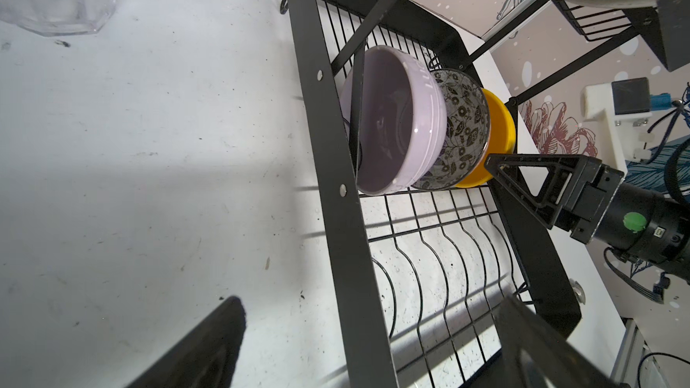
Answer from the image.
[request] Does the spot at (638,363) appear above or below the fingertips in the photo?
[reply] below
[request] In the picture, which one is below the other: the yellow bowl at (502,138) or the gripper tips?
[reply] the gripper tips
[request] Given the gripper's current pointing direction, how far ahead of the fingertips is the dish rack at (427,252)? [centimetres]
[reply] 14.6 centimetres
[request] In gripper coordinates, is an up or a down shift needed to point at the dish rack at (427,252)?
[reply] down
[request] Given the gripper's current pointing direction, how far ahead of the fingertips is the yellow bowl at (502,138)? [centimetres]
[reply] 19.2 centimetres
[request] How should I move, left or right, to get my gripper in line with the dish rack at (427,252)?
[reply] right
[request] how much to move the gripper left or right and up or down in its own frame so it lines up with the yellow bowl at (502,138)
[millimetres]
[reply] right: 143 millimetres / down: 20 millimetres
